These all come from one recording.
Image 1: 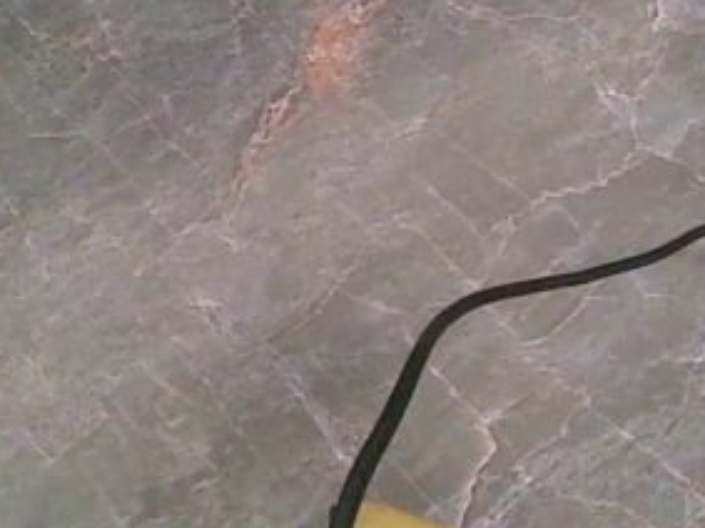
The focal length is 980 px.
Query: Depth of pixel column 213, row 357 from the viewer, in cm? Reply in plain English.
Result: From the viewpoint of this photo, pixel column 213, row 357 is 17.0 centimeters away.
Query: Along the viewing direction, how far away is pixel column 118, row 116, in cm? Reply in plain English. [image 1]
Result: Pixel column 118, row 116 lies at roughly 17.3 centimeters from the camera.
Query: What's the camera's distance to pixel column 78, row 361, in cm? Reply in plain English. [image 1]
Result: Relative to the camera, pixel column 78, row 361 sits at a depth of 16.9 centimeters.
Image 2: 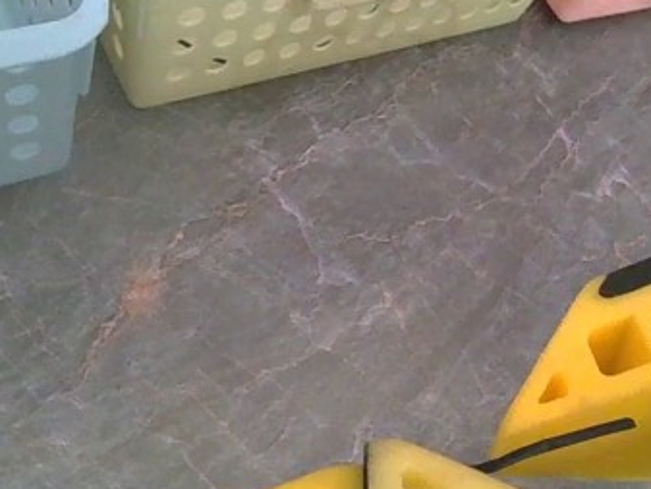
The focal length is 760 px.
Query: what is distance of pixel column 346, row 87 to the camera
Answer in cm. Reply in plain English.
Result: Relative to the camera, pixel column 346, row 87 sits at a depth of 31.0 centimeters.
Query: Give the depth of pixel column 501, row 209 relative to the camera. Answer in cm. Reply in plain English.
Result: The z-distance from the camera to pixel column 501, row 209 is 30.5 centimeters.
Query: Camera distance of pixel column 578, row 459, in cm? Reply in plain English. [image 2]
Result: The camera sees pixel column 578, row 459 at a depth of 14.6 centimeters.
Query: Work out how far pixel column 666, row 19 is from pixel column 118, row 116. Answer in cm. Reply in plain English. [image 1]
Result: The segment joining pixel column 666, row 19 and pixel column 118, row 116 has a length of 10.2 centimeters.
